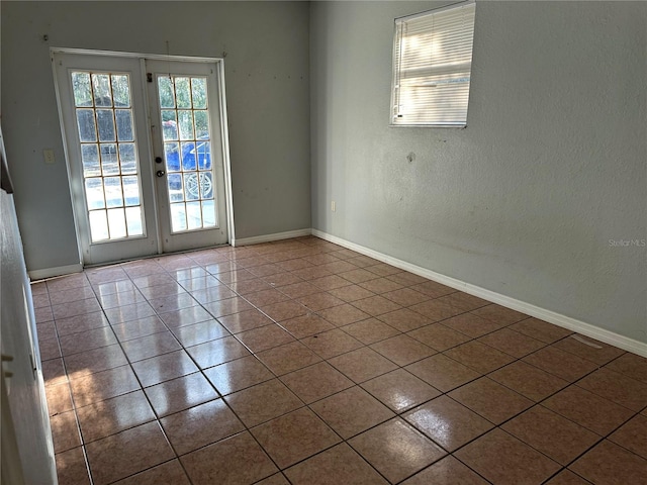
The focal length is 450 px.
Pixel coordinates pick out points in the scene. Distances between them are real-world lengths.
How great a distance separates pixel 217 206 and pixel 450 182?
8.50ft

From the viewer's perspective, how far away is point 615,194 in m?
2.69

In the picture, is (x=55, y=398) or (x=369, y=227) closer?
(x=55, y=398)

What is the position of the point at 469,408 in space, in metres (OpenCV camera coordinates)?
(0.72, 0.81, 2.23)

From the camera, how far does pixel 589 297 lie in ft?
9.53

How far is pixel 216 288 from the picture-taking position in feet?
12.5

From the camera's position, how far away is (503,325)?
3107mm

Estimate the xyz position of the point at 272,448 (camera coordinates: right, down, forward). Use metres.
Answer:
(-0.22, 0.89, 1.97)

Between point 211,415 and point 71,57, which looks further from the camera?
point 71,57

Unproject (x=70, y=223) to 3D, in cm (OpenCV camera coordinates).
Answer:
(-229, -17, 412)

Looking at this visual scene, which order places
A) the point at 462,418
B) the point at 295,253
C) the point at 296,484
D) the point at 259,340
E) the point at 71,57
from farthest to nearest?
the point at 295,253 → the point at 71,57 → the point at 259,340 → the point at 462,418 → the point at 296,484

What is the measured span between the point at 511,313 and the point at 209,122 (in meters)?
3.45

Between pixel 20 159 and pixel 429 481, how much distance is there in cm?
392

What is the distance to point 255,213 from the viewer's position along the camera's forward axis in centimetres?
516

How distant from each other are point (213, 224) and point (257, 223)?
48 cm

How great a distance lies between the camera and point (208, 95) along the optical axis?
15.5 ft

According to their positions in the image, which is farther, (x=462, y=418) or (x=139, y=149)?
(x=139, y=149)

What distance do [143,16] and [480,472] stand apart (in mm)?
4369

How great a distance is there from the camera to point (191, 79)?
181 inches

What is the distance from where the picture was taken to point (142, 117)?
14.3 ft

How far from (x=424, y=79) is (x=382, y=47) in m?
0.60

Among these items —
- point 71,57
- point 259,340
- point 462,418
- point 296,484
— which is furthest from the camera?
point 71,57

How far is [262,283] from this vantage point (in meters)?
3.94
